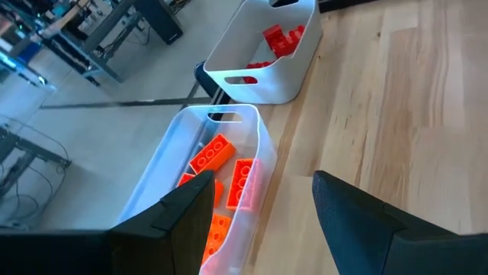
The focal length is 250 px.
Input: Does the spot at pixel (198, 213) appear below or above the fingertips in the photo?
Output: below
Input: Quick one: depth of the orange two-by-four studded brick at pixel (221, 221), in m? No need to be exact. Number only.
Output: 0.29
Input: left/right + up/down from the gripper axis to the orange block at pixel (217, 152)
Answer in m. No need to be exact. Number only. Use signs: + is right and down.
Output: -0.05, 0.08
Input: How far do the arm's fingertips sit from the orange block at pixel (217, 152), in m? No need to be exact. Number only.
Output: 0.25
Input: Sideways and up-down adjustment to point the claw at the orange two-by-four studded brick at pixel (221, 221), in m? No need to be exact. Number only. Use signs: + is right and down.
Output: -0.04, 0.13
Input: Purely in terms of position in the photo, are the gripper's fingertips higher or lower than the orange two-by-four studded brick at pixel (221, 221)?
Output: higher
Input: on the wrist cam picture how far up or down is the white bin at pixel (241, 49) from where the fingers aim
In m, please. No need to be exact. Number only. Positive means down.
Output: -0.06
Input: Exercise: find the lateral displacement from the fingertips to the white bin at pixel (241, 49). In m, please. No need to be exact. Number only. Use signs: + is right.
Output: -0.02
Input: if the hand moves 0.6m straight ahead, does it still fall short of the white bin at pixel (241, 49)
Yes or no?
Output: no
